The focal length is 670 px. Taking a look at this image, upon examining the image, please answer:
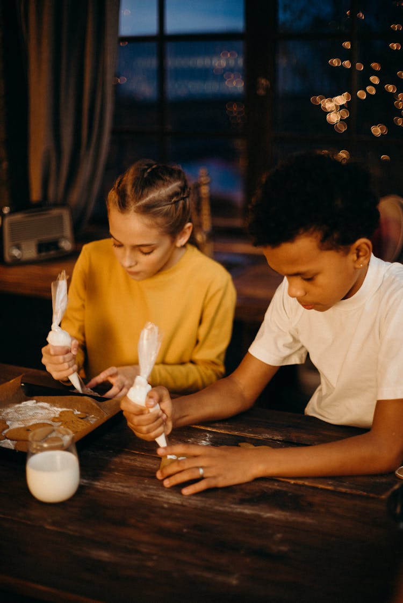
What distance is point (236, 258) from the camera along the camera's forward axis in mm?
3109

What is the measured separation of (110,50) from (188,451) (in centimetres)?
247

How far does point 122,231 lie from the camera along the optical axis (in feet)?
5.85

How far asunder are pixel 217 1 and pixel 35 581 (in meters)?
3.12

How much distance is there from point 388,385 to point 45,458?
0.68 metres

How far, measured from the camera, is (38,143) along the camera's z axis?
134 inches

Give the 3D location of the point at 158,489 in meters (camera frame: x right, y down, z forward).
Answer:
(-0.08, 0.35, 1.26)

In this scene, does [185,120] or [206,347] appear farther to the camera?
[185,120]

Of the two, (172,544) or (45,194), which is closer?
(172,544)

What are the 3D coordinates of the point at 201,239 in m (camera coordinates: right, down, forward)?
(0.00, -0.27, 2.86)

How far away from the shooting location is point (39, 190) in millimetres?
3443

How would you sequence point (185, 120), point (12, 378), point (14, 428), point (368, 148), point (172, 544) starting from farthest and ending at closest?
point (185, 120) > point (368, 148) > point (12, 378) > point (14, 428) > point (172, 544)

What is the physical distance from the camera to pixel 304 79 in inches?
124

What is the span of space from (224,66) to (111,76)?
1.86ft

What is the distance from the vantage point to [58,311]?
1.57m

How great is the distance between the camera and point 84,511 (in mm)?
1184

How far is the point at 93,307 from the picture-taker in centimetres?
206

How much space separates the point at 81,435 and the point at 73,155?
2348 mm

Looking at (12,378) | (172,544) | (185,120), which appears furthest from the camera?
(185,120)

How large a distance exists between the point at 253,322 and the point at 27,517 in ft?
5.02

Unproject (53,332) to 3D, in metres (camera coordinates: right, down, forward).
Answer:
(-0.35, 0.07, 1.57)

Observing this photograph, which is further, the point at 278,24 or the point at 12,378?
the point at 278,24

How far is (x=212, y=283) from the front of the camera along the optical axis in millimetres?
1987
